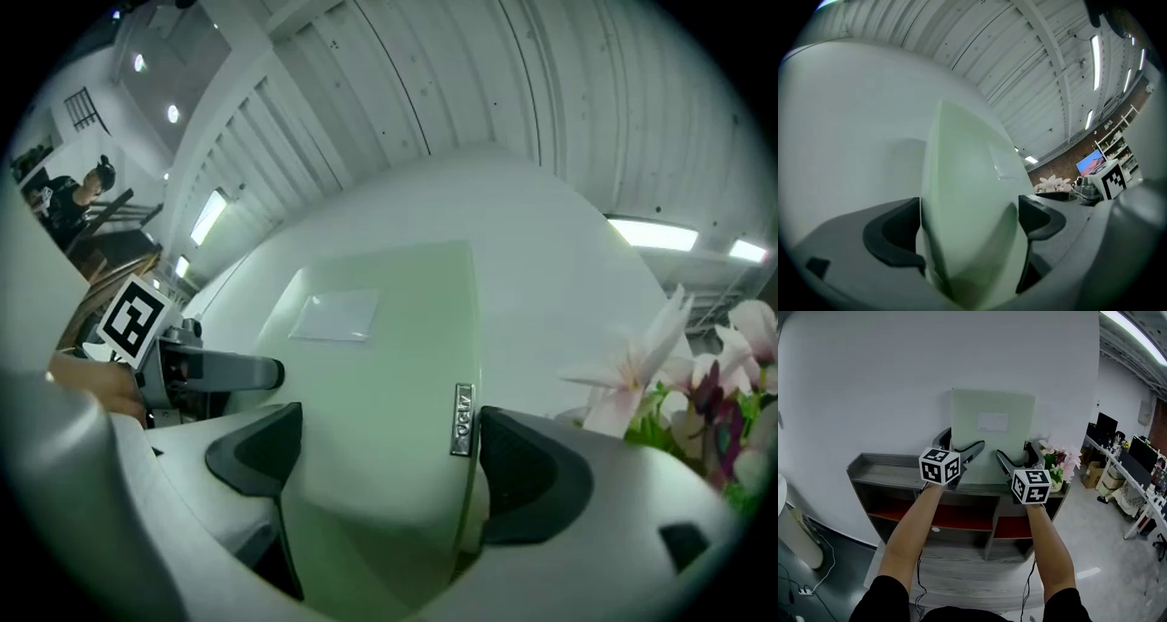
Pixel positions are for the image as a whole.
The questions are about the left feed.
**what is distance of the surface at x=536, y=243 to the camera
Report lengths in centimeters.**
25.3

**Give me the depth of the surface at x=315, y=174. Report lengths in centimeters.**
121.4

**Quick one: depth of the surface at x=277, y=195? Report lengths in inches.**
54.3

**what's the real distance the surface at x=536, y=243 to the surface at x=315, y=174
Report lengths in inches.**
63.6

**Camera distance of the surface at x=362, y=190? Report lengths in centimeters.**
91.2

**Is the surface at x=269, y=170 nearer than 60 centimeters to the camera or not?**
no

